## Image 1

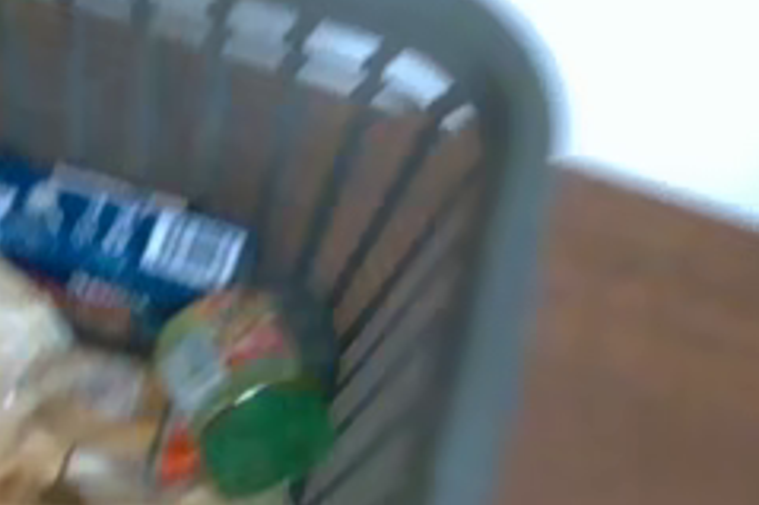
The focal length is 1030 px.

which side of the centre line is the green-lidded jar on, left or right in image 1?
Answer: left
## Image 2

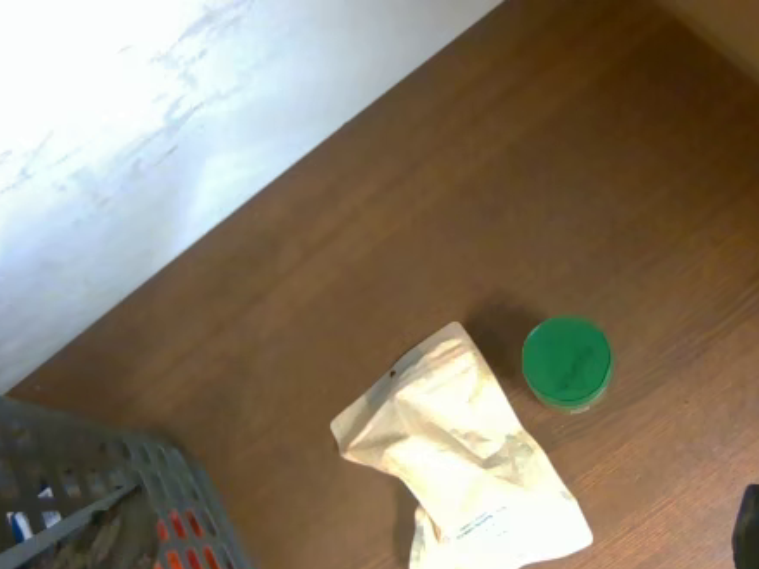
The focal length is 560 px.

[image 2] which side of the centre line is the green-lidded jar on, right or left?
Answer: right
